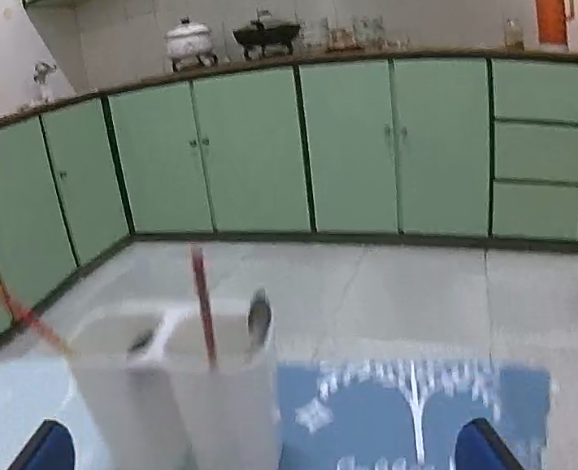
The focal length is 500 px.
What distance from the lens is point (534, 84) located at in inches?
62.89

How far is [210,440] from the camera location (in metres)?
0.33

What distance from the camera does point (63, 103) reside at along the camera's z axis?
6.334 ft

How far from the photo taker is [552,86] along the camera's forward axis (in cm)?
157.5

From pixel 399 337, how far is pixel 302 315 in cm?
33.9

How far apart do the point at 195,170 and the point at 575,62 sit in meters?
1.63

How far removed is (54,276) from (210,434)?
178.7 centimetres

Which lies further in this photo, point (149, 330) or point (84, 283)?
point (84, 283)

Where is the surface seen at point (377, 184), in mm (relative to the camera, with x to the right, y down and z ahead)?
(350, -201, 1950)

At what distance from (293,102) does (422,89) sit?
50.4 cm

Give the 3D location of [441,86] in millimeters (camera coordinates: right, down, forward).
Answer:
(560, -553, 1721)

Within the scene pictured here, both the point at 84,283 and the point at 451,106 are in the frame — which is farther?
the point at 84,283

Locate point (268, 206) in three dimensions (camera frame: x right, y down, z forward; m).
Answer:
(-0.086, -0.124, 2.138)

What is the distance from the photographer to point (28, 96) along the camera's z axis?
7.594ft

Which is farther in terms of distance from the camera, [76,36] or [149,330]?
[76,36]

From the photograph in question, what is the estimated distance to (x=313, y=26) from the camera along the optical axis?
74.87 inches

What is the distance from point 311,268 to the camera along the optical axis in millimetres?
1894

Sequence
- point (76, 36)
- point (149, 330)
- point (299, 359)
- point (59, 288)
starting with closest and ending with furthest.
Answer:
point (149, 330) < point (299, 359) < point (59, 288) < point (76, 36)

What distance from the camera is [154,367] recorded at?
30.4 centimetres

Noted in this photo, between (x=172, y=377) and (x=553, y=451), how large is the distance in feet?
3.18

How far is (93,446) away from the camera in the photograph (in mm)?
391

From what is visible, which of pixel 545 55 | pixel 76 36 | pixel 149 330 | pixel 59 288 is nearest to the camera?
pixel 149 330

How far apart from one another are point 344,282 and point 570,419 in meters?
0.95
